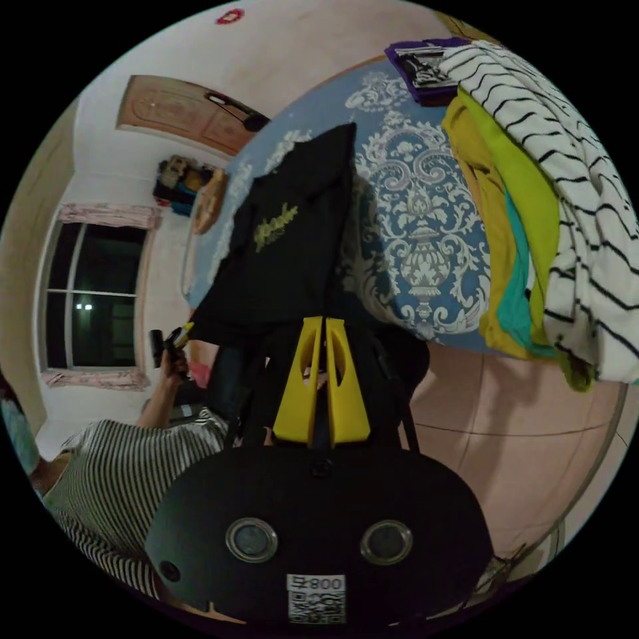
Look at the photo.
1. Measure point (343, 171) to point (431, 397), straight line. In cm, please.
That's roughly 91.5 cm.
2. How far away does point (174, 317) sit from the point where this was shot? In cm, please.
272.1 cm.
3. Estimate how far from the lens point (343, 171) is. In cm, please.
Point (343, 171) sits about 34.2 cm away.
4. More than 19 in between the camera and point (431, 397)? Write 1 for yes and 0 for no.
1
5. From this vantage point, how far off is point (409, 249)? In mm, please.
Approximately 268 mm.
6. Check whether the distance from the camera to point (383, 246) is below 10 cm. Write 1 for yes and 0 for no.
0
